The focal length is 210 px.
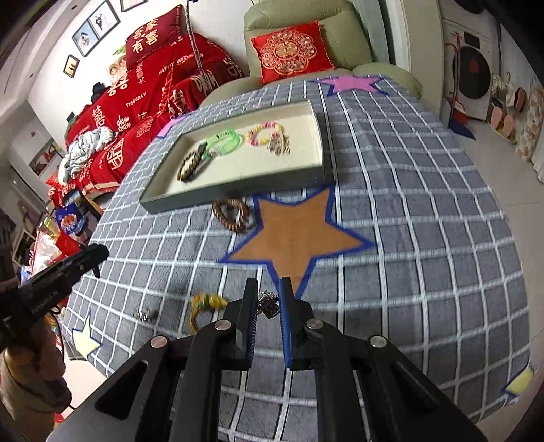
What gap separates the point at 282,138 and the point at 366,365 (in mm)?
328

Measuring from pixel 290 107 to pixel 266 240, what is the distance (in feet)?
0.91

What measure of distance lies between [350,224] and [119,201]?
496 millimetres

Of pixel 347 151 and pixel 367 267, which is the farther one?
pixel 347 151

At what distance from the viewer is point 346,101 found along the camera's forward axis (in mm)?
354

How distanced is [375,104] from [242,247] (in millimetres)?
393

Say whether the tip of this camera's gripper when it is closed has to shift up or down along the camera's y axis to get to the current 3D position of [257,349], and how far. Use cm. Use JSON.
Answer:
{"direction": "down", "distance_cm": 6.6}

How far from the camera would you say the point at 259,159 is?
305mm

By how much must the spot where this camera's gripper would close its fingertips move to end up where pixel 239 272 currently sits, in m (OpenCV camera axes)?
(-0.029, 0.005, 0.083)

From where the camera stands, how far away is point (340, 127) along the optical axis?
0.999 feet

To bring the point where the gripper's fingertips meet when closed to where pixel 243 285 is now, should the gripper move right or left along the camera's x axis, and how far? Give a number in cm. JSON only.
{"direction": "left", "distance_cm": 2.4}

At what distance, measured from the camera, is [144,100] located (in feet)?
4.44

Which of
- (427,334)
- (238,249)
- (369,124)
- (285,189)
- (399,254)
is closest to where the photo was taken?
(427,334)

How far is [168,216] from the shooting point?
0.30m

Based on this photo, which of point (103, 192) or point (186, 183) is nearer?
point (186, 183)

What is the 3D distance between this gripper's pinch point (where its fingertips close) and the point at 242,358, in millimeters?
69

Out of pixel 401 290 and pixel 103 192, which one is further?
pixel 103 192

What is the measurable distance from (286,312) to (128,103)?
2246 millimetres

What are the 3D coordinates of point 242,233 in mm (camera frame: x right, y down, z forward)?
(-27, 1, 239)

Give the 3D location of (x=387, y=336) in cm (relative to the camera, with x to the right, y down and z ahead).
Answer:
(9.9, 8.6, 13.5)

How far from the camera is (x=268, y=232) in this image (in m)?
0.23

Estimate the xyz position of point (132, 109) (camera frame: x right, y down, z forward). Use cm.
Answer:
(-126.7, -116.2, 143.0)

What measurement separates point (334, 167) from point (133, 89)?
2.08m

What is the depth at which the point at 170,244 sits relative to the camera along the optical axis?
266 mm

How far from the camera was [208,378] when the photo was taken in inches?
1.85

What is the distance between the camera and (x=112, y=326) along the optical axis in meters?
0.22

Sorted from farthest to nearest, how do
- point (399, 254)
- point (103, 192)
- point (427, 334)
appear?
point (103, 192)
point (399, 254)
point (427, 334)
